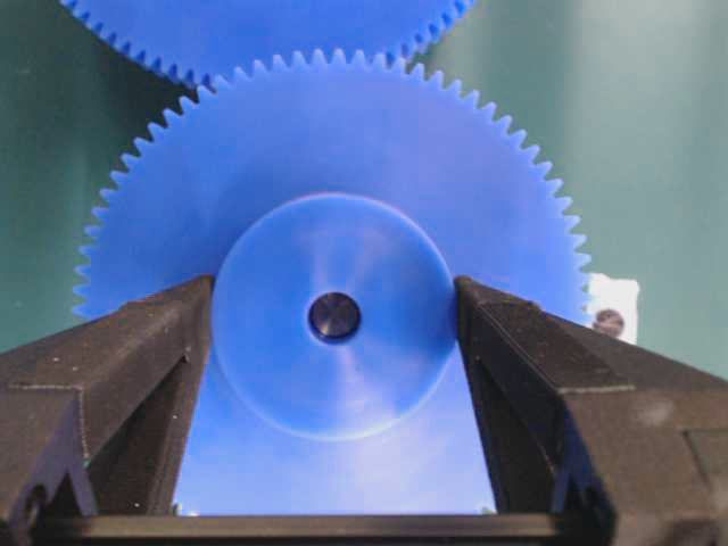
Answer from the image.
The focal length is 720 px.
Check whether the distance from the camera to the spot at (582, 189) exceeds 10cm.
yes
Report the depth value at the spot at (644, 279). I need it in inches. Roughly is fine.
about 10in
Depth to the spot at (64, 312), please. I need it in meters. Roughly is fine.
about 0.26m
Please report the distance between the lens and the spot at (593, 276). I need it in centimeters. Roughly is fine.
about 26cm
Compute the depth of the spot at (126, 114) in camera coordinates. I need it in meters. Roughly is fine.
about 0.26m
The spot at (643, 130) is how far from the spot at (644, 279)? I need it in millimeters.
about 54mm
